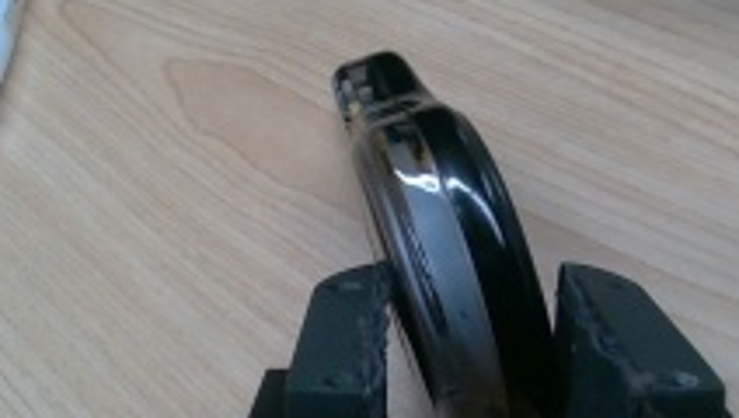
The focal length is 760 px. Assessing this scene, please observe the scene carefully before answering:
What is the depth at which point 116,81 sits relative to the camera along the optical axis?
209 millimetres

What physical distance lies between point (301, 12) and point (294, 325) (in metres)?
0.104

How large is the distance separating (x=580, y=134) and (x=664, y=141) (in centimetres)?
1.7

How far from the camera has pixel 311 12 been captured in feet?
0.695

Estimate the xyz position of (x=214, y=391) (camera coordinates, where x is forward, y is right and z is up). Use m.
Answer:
(0.135, -0.028, -0.033)

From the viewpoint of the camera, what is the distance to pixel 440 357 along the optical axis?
8.7 centimetres

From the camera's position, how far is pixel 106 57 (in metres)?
0.218

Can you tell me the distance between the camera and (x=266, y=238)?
0.158 metres

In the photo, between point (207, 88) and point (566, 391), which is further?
point (207, 88)

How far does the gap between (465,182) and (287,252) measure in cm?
7.1

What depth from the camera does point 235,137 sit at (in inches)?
7.19

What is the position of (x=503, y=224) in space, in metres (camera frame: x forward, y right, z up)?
(0.089, 0.016, -0.002)

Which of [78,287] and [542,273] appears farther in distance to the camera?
[78,287]

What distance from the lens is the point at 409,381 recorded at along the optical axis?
0.116 metres

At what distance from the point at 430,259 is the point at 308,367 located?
2.1cm

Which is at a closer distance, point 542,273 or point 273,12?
point 542,273

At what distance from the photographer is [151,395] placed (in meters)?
0.138

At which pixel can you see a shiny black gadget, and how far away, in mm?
[454,266], 87 mm
